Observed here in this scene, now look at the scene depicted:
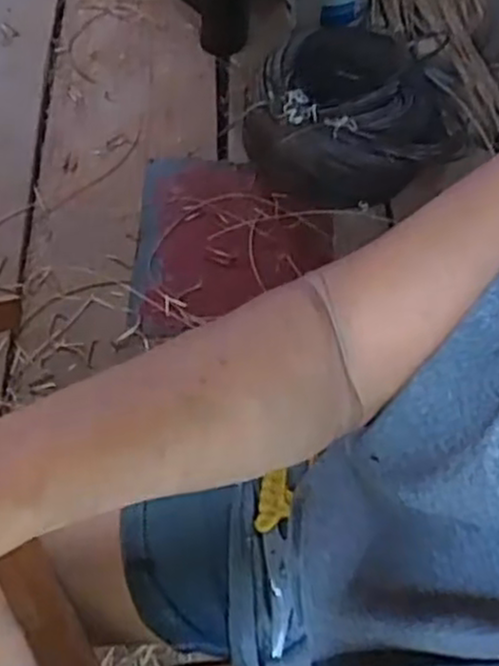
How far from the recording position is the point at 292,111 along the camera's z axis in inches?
42.87

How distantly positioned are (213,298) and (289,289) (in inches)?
27.98

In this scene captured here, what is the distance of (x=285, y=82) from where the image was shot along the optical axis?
43.19 inches

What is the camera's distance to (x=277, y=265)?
3.693ft

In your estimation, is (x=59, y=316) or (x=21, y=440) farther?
(x=59, y=316)

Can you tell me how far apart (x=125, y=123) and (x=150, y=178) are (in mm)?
118

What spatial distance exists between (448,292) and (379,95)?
0.852 meters

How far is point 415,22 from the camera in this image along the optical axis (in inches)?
50.61

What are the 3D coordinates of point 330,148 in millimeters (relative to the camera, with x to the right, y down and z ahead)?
(122, -275, 1081)

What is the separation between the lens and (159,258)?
1.129 metres

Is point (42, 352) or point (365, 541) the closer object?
point (365, 541)

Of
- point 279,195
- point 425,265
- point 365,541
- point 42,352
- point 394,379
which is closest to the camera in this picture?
point 425,265

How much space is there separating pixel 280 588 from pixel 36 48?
111.0 centimetres

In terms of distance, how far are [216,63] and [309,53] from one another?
0.667 feet

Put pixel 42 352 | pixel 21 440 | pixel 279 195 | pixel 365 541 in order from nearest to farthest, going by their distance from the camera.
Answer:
pixel 21 440
pixel 365 541
pixel 42 352
pixel 279 195

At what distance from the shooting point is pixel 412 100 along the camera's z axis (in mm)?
1102

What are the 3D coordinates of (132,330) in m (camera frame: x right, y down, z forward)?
(-0.171, -0.005, 1.077)

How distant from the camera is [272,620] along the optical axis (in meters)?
0.532

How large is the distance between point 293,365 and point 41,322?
78.9 centimetres

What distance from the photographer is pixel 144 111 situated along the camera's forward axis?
4.028 feet

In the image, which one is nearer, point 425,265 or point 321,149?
point 425,265

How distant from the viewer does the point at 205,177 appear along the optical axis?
3.876 feet

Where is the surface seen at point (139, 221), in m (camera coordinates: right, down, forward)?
(-0.177, -0.179, 1.167)
